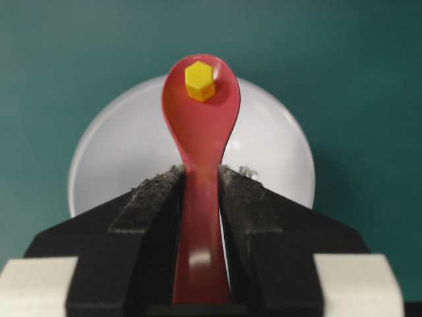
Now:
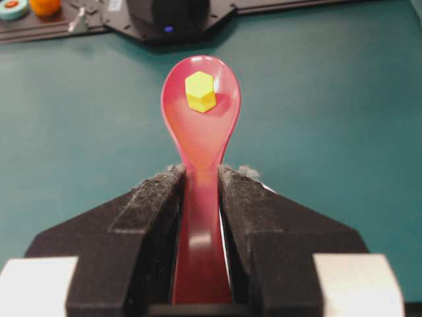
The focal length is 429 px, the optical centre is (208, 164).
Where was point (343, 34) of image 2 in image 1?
out of view
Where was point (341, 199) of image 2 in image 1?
[348, 103]
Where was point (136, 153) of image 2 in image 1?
[105, 56]
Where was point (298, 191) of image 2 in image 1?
[297, 94]
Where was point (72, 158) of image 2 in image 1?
[28, 66]
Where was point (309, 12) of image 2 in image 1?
out of view
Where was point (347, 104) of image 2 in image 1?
out of view
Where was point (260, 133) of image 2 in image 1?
[251, 27]
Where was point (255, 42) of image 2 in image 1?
out of view
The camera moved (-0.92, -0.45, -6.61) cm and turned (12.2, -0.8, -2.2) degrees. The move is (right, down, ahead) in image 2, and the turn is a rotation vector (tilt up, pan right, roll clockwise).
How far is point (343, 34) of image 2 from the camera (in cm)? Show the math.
Same point in image 1: out of view, so can't triangulate
Depth by eye ≈ 64.5 cm
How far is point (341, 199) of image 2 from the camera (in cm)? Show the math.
Same point in image 1: (348, 103)
Lens distortion: small
With the camera's turn undone = (348, 103) rotated by (-12.2, 0.8, 2.2) degrees = (354, 200)
Shift in x = 354 − 341 = 13 px
Pixels from centre = 354 − 208 = 146 px
Depth = (focal length × move right − pixels from centre × move ahead) ÷ shift = (429 × (-0.92) − 146 × (-6.61)) ÷ 13 = (-394.68 − (-965.06)) ÷ 13 = 570.38 ÷ 13 = 43.9 cm
